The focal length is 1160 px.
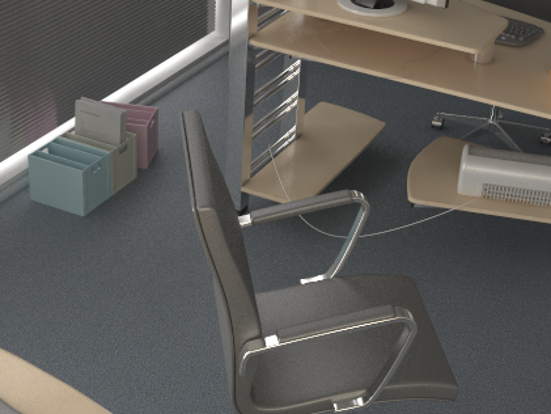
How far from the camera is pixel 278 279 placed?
13.5 feet

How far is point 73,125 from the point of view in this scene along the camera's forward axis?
4970mm

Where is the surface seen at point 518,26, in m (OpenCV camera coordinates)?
(0.91, -0.67, 4.32)

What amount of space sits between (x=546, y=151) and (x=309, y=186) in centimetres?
128

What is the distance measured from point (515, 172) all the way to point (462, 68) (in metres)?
0.41

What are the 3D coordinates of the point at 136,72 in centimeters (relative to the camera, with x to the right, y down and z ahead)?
(-63, -61, 532)

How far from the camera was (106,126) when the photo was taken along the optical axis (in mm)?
4547

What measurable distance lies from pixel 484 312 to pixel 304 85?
126 centimetres

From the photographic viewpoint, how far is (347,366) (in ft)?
9.28

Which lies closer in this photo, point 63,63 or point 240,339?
point 240,339

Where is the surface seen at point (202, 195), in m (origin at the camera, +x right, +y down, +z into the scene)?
(-0.16, -0.02, 2.48)

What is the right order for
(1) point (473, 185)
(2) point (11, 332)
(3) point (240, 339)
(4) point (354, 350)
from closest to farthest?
1. (3) point (240, 339)
2. (4) point (354, 350)
3. (2) point (11, 332)
4. (1) point (473, 185)

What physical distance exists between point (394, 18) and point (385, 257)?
35.3 inches

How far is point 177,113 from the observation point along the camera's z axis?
17.2 ft

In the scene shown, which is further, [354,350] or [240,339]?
[354,350]

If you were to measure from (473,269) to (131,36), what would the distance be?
76.4 inches

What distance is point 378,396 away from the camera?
276cm

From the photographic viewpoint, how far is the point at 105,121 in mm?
4542

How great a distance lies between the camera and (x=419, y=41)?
13.7 ft

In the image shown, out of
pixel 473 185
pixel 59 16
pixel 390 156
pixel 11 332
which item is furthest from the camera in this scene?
pixel 390 156

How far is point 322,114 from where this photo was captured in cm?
500

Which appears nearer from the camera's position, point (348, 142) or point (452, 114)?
point (348, 142)

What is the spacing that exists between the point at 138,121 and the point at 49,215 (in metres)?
0.58
